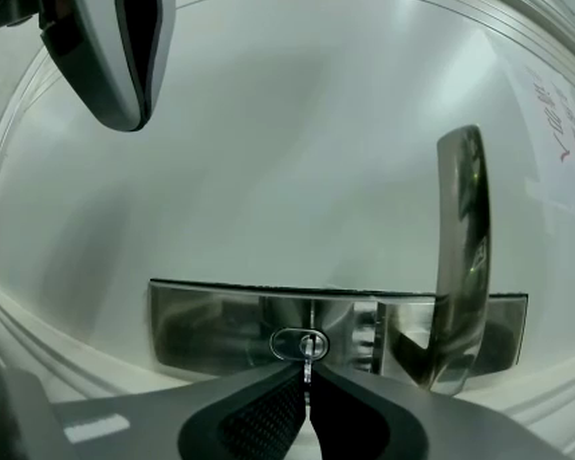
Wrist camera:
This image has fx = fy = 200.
The point at <220, 101>: less than 440 mm from camera?
[1] No
[2] Yes
2
Please estimate how far the keyhole near <308, 343> lies from the point at <229, 358>.
[1] 195 mm
[2] 353 mm
[3] 107 mm
[4] 59 mm
4
Camera distance of the keyhole near <308, 343>?
[1] 29 mm
[2] 58 mm
[3] 118 mm
3
I'd like to know the distance between the point at <236, 323> and the point at <456, 291>.
[1] 754 mm
[2] 236 mm
[3] 132 mm
[4] 422 mm
3
Tell me the depth offset from the point at <236, 323> to the point at <227, 212>.
[1] 26 mm
[2] 111 mm
[3] 54 mm
1
